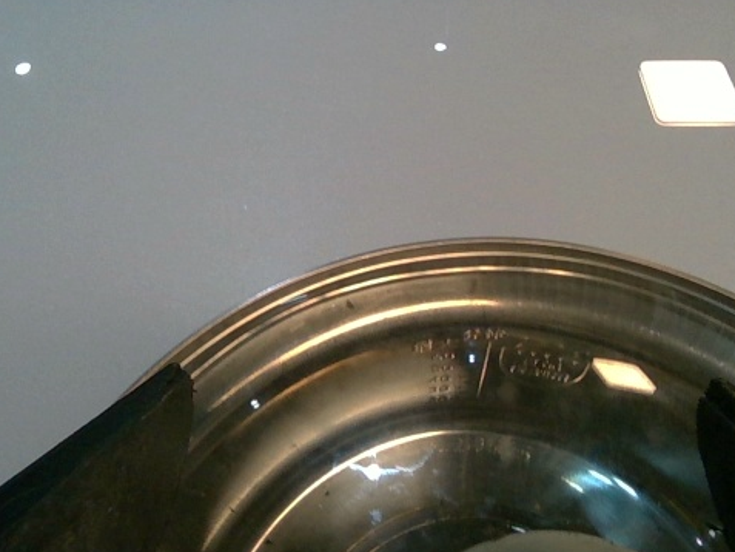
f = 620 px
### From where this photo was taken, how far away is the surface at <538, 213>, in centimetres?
about 36.9 centimetres

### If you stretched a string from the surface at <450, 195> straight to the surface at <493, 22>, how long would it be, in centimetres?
about 19.1 centimetres

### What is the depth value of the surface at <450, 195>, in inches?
about 15.1 inches

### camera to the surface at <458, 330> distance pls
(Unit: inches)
about 7.3 inches

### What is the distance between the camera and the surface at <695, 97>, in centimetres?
about 41.9 centimetres

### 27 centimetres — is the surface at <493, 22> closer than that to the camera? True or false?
false

